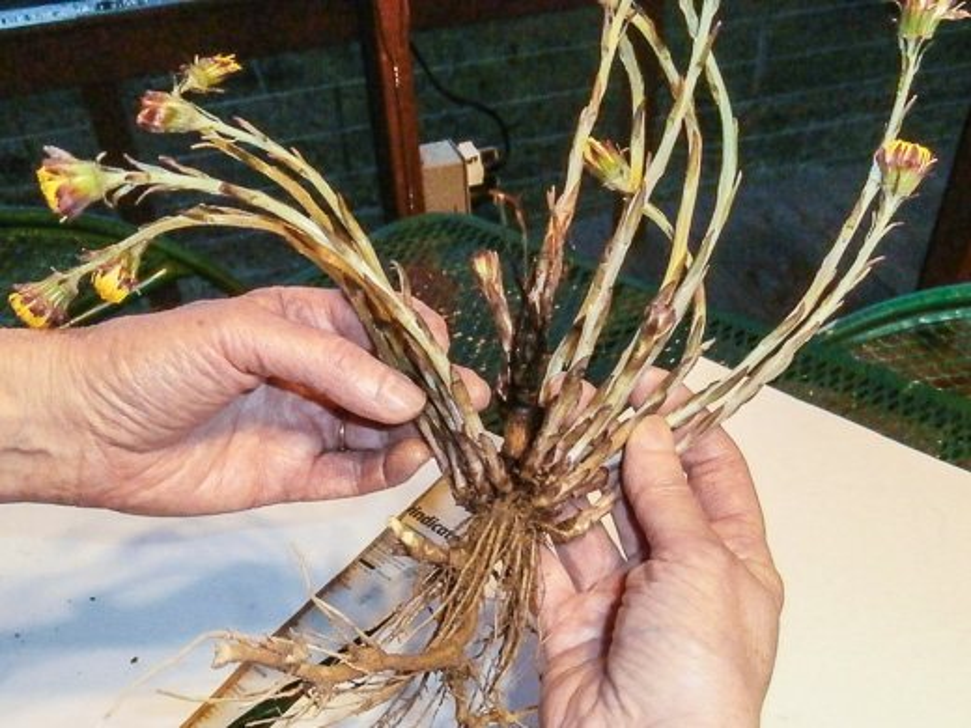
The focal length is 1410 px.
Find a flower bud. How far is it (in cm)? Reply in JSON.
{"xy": [73, 182], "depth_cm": 46.7}
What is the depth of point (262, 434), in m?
0.624
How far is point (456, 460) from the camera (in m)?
0.567
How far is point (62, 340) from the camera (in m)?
0.548
